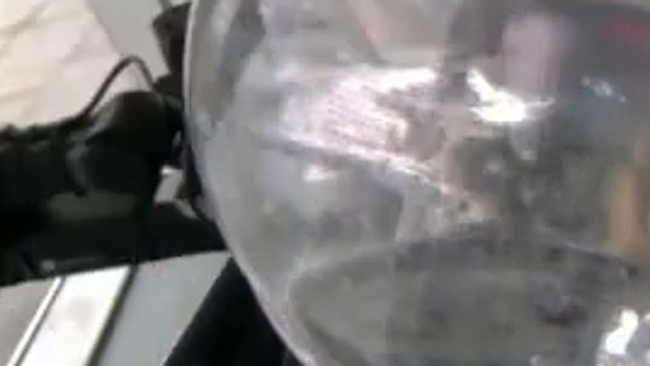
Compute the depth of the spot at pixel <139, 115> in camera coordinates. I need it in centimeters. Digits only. 75
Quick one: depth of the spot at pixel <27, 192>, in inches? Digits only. 31
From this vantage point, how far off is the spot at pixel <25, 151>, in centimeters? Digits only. 79
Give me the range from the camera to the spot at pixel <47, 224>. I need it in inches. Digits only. 32
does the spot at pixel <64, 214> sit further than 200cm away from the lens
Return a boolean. false
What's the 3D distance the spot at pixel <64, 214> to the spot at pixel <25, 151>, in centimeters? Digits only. 7
